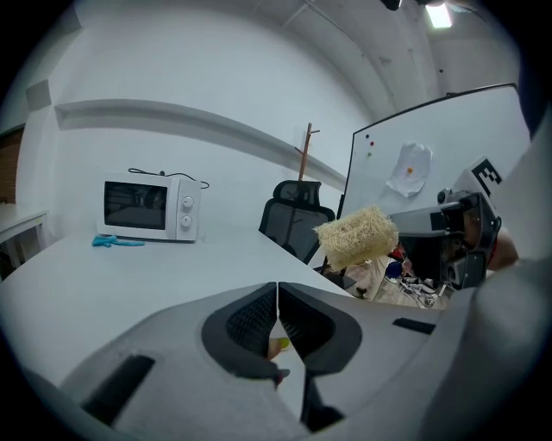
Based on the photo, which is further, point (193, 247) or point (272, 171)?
point (272, 171)

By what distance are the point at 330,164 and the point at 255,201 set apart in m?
0.943

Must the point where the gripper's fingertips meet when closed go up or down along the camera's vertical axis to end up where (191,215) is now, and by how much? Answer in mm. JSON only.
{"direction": "up", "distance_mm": 67}

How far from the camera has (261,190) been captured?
3.695 ft

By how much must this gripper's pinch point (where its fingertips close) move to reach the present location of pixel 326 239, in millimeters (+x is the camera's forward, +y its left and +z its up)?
(44, -55, 29)

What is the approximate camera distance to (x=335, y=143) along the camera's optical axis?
1319mm

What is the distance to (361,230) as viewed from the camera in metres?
0.125

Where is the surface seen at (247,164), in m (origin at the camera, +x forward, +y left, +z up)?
(1.014, 0.228, 0.449)

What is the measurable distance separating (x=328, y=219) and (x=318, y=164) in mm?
930

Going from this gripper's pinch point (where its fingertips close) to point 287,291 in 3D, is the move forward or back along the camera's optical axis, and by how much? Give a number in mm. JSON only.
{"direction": "back", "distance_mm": 20}

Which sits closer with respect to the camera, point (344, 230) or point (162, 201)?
point (344, 230)

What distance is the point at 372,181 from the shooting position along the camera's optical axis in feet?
2.435

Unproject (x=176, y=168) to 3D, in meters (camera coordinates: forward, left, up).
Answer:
(0.739, 0.687, 0.353)

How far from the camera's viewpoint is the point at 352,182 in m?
0.927

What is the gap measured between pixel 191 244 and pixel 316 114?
1548 mm

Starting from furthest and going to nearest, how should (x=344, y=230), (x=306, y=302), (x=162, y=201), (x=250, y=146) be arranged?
(x=250, y=146) → (x=162, y=201) → (x=344, y=230) → (x=306, y=302)

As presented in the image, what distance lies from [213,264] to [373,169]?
3.464 feet

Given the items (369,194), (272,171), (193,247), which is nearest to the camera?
(193,247)

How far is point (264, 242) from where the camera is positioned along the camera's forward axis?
703mm

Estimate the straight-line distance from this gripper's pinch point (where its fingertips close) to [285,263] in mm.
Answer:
411

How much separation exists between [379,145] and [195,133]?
1294 millimetres

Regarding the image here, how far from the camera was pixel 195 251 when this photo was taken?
1.444ft

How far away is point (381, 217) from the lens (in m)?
0.117

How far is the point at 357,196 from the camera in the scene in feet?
2.827

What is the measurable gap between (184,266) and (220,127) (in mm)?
993

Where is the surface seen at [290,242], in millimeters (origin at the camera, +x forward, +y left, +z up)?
(743, -84, -135)

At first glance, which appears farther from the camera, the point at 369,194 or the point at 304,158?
the point at 304,158
